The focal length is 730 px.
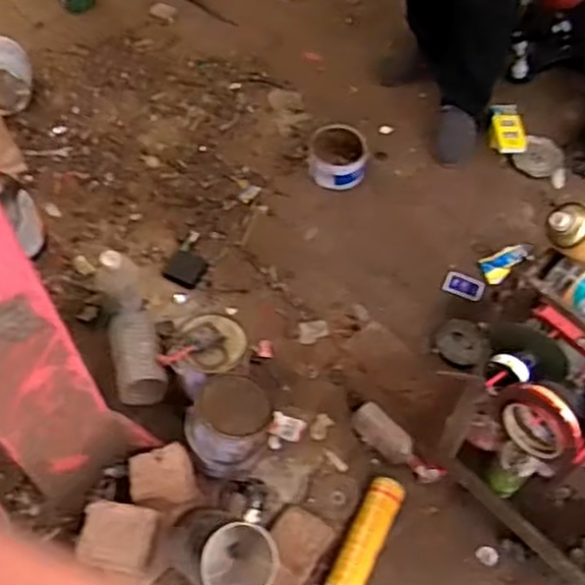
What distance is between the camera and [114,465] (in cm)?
148.4

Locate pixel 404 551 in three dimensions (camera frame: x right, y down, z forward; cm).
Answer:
(22.1, 50.7, 143.2)

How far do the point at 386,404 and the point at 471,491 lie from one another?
0.29 m

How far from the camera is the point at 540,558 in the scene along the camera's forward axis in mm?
1380

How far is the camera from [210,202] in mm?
1925

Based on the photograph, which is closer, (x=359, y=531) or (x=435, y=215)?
(x=359, y=531)

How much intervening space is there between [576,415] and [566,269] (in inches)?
7.11

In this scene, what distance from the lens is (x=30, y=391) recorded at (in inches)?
45.94

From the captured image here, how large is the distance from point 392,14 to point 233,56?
0.51 metres

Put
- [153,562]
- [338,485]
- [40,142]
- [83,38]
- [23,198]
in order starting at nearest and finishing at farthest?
[153,562], [338,485], [23,198], [40,142], [83,38]

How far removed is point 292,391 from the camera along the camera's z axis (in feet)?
5.39

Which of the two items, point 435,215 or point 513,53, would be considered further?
point 513,53

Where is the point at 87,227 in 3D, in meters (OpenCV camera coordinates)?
(-0.520, -0.166, 1.891)

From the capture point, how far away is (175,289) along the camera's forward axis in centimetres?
177.9

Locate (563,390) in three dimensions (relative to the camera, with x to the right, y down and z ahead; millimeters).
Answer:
(324, 117, 865)

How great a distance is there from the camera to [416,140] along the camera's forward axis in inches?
79.09

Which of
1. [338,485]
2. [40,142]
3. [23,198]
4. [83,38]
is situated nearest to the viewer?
[338,485]

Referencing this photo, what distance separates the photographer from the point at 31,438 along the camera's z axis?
1257mm

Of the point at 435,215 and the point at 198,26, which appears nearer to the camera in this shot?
the point at 435,215

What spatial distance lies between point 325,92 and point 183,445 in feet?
3.69

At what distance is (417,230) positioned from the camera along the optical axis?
6.007 feet

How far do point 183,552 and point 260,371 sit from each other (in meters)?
0.44

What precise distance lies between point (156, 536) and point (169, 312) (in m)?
0.53
